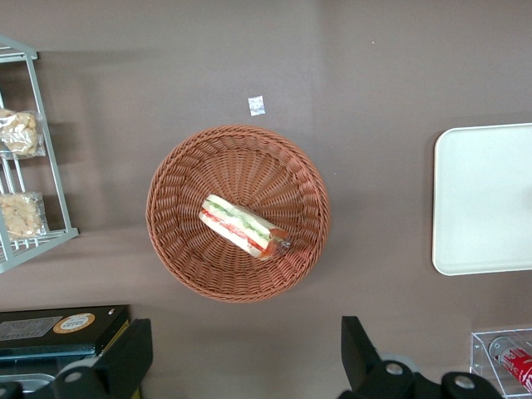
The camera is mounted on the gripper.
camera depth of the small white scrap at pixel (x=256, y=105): 0.543 metres
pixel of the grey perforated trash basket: can't see any grey perforated trash basket
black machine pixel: (x=59, y=327)
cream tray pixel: (x=482, y=199)
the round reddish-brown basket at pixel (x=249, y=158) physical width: 0.296 metres
